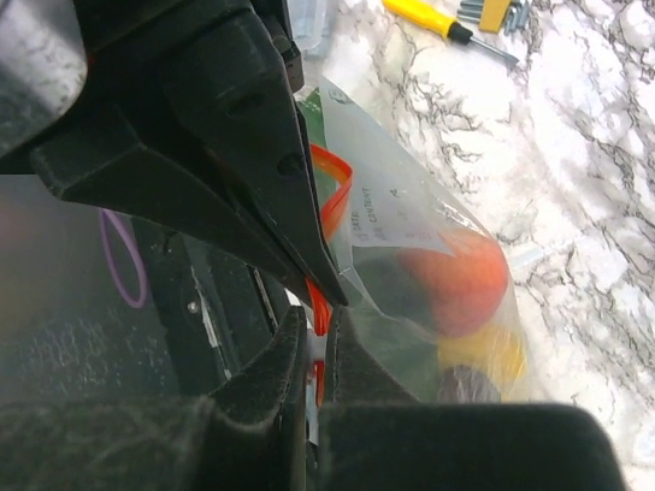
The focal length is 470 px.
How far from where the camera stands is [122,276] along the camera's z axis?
1.812ft

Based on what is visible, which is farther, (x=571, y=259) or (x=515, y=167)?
(x=515, y=167)

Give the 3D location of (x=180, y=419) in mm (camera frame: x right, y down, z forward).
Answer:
(-10, 12, 33)

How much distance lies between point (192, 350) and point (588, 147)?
0.417m

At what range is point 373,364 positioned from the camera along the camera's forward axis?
94 millimetres

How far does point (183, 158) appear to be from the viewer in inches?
4.28

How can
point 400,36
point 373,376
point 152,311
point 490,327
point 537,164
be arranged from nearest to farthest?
point 373,376
point 490,327
point 537,164
point 400,36
point 152,311

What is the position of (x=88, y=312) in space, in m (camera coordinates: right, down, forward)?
(-0.286, 0.080, 0.571)

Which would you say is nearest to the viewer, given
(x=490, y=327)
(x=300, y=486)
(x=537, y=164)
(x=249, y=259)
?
(x=300, y=486)

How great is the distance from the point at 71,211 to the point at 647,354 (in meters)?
0.630

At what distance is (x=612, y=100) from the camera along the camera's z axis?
1.183 feet

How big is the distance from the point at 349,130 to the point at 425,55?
242mm

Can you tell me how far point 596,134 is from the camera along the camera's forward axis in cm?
36.3

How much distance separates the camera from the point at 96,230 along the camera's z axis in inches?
22.87

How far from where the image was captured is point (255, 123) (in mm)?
106

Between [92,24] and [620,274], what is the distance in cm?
37.1

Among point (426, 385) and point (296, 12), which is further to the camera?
point (296, 12)

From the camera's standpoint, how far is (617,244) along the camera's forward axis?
34.7 cm

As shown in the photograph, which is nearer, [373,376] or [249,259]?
[373,376]

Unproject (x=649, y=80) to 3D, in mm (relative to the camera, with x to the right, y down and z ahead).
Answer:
(247, -127, 351)

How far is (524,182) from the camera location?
381 mm

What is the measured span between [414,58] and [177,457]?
0.455 meters

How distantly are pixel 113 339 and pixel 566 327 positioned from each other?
0.473 m
